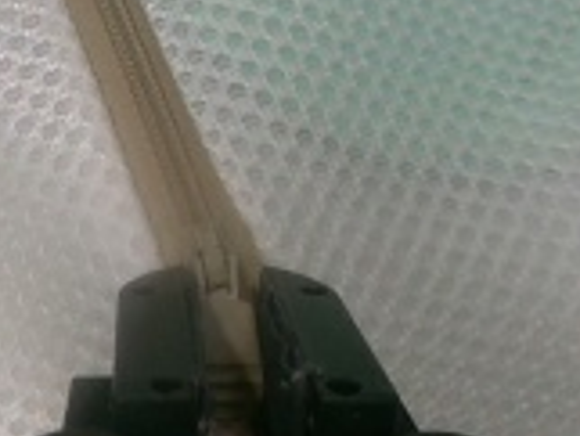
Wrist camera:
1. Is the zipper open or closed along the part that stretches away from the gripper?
It looks closed, with the two sides running together.
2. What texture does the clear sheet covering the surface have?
It is covered in rows of small round bubbles.
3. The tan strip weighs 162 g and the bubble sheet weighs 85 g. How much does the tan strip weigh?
The tan strip weighs 162 g.
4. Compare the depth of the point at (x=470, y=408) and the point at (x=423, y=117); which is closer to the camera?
the point at (x=470, y=408)
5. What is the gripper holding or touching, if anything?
A tan zipper strip
